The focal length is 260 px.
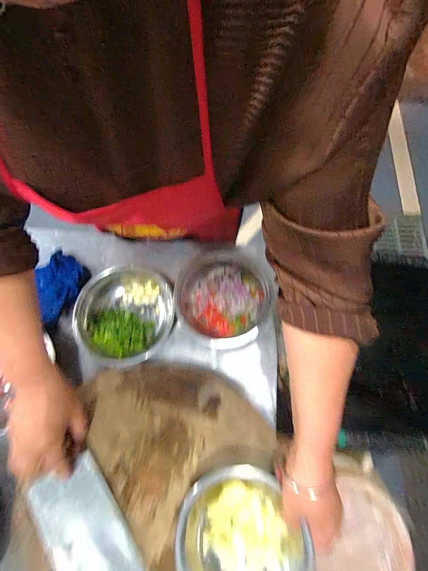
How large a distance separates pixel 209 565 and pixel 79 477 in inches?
8.40

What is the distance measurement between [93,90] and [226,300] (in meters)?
0.39

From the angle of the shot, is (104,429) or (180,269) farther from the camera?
(180,269)

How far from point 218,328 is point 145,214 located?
28.0cm

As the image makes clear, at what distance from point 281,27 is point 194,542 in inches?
21.07

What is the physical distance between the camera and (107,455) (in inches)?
16.33

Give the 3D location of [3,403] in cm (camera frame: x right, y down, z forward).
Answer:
(-37.2, 20.8, 47.5)

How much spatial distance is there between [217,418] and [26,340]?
0.30 m

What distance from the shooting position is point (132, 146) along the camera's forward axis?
0.22 metres

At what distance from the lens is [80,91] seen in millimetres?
188

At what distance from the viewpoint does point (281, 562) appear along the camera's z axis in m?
0.34

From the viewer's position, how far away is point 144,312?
0.53 meters

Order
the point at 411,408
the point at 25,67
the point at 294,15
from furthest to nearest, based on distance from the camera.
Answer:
the point at 411,408, the point at 25,67, the point at 294,15

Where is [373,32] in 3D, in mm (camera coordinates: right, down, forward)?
(92, -145, 141)

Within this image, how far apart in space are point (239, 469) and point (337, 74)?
0.46 m

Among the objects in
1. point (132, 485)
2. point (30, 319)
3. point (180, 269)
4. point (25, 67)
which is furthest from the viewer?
point (180, 269)

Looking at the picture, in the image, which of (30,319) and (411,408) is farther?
(411,408)

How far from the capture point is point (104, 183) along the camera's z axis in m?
0.25

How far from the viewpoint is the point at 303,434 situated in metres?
0.30

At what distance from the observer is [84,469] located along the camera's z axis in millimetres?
401

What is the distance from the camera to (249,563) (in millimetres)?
353

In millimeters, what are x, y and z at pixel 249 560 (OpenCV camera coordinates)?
(48, 365, 354)

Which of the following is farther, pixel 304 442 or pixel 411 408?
pixel 411 408
